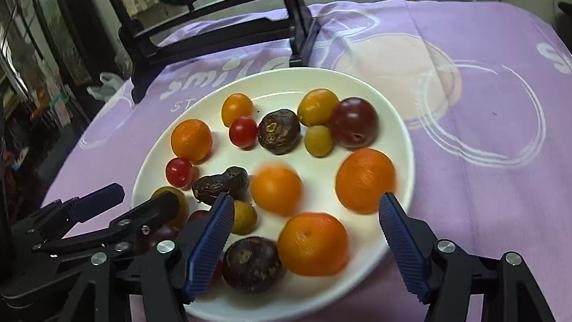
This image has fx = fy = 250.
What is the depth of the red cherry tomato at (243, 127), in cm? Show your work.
Physical span ~ 3.1 cm
Edges: (243, 116), (243, 148)
Apparent span = 148 - 116 = 32 px
Depth = focal length * physical span / apparent span = 250 * 3.1 / 32 = 24.2 cm
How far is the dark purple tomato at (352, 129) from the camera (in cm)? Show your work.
Physical span ~ 4.2 cm
Edges: (345, 147), (365, 100)
Apparent span = sqrt((365 - 345)**2 + (147 - 100)**2) = 51 px
Depth = focal length * physical span / apparent span = 250 * 4.2 / 51 = 20.6 cm
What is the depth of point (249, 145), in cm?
24.2
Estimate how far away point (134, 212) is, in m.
0.114
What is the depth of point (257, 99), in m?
0.286
